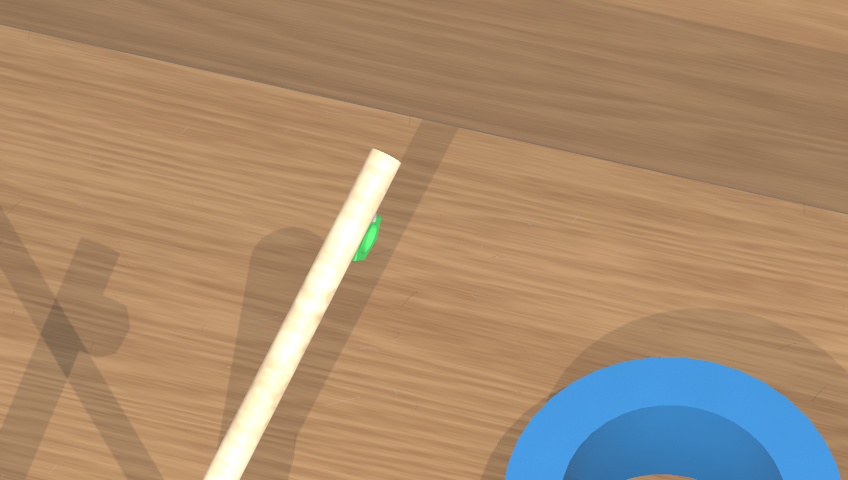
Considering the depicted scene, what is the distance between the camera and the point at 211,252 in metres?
1.21

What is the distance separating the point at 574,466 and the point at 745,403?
6.2cm

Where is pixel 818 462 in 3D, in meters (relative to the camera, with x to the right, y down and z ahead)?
(0.133, 0.075, 1.103)

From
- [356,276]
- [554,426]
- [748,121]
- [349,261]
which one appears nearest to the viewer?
[349,261]

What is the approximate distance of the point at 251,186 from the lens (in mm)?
1224

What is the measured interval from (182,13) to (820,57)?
1.036 ft

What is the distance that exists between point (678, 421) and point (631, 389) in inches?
0.81

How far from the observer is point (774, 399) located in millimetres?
1116

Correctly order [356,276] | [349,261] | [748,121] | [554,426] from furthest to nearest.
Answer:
[748,121], [356,276], [554,426], [349,261]

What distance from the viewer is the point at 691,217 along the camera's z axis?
121.5cm

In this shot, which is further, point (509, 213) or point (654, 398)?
point (509, 213)

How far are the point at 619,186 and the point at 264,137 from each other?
0.443ft

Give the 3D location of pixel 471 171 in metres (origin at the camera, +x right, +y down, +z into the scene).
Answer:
(0.018, -0.026, 1.227)

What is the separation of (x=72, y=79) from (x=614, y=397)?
26.6 centimetres

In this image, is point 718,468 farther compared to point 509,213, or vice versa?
point 509,213

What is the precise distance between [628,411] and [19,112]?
278 millimetres

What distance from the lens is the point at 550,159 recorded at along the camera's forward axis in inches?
48.42

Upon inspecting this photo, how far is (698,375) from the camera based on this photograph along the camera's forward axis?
112.2 centimetres

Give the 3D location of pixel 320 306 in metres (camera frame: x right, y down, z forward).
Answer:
(-0.027, 0.017, 0.851)

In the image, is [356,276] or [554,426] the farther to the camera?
[356,276]

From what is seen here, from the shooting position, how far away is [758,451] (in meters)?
1.11

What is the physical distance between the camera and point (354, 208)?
85.2 cm

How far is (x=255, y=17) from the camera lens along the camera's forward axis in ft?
5.16
